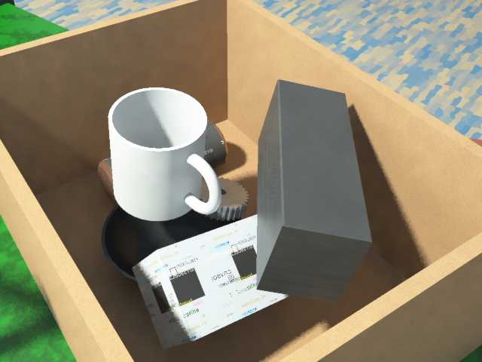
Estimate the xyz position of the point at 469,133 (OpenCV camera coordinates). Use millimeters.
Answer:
(697, -144, 1748)

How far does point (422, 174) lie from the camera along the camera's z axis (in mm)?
467

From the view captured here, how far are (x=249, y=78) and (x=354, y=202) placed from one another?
0.288m

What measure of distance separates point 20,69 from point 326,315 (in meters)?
0.357

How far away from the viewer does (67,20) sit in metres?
2.270

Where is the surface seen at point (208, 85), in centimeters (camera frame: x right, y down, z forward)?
(-3.8, -11.2, 67.3)

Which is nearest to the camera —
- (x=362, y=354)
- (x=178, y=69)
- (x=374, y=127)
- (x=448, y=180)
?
(x=362, y=354)

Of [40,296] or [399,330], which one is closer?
[399,330]

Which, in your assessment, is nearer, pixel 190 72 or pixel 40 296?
pixel 40 296

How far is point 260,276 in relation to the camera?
403mm

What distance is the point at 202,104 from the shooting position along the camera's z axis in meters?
0.684

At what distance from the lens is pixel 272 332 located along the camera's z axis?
0.496 meters

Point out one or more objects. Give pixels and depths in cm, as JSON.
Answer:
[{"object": "block", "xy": [309, 195], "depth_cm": 38.7}]

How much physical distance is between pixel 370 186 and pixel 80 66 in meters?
0.303

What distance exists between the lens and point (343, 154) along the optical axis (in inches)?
16.87

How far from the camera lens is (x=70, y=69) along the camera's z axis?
55.7 centimetres

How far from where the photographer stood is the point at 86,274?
54.1 cm

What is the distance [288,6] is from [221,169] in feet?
6.171
